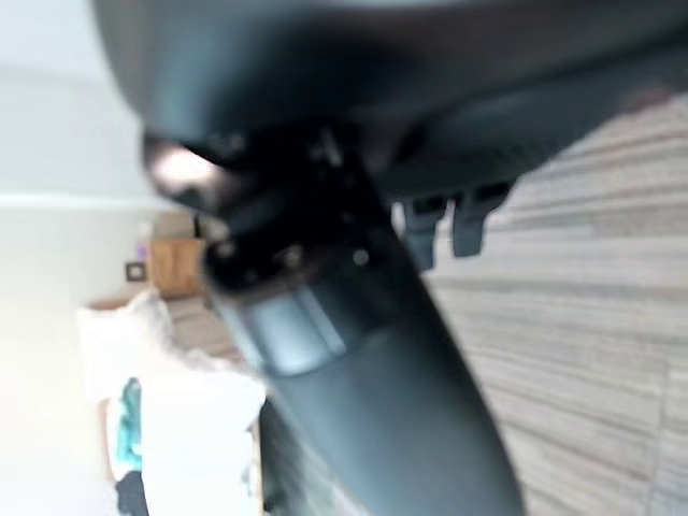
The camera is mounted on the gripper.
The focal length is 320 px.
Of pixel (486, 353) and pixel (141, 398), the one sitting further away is pixel (141, 398).
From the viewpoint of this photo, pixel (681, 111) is 47.0 cm away.
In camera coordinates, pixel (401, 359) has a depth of 6.6 cm.
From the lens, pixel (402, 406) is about 6.7 cm away.
